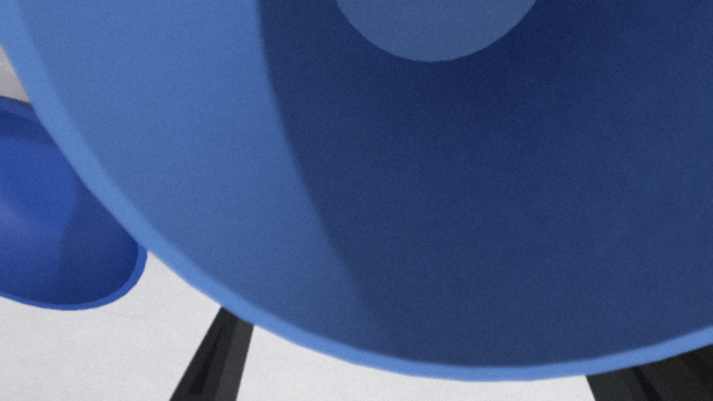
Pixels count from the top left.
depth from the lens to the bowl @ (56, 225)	17.0 centimetres
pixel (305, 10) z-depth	10.2 centimetres
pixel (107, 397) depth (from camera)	23.7 centimetres
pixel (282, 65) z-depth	8.6 centimetres
